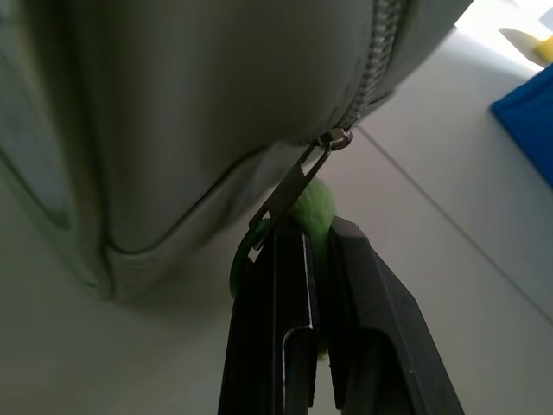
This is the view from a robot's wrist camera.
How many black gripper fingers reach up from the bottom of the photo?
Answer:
There are two black gripper fingers.
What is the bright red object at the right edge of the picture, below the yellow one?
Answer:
The object there is blue, not red.
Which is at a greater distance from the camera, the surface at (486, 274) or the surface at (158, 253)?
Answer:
The surface at (486, 274)
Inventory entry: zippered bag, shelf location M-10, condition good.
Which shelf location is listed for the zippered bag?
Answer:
M-10
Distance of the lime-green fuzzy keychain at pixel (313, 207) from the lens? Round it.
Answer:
8 cm
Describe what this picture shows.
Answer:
A black two-fingered gripper is at the zipper pull of a pale grey-green bag, with something fuzzy and green behind its jaws, above a light tiled surface.
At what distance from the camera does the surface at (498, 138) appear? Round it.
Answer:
30 cm
